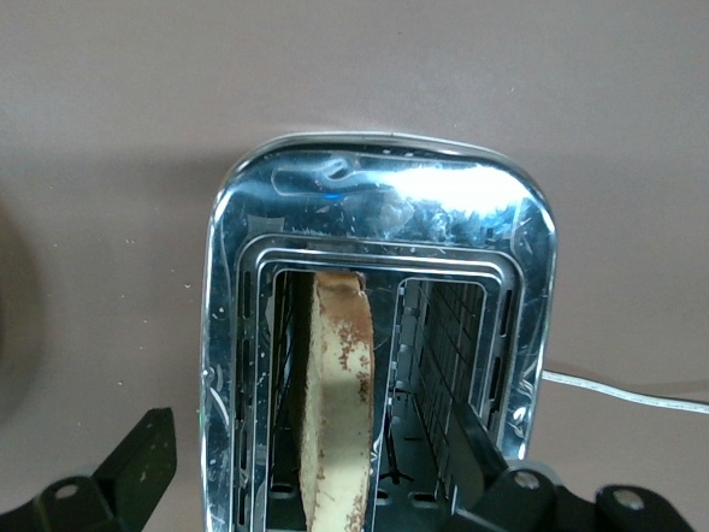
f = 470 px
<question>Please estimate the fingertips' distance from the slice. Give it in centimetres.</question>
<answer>0.9</answer>
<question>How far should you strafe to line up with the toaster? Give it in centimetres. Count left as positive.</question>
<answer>-5.1</answer>
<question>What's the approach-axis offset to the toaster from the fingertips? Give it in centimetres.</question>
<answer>2.9</answer>
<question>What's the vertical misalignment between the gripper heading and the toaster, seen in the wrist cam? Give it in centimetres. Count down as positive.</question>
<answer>-6.3</answer>
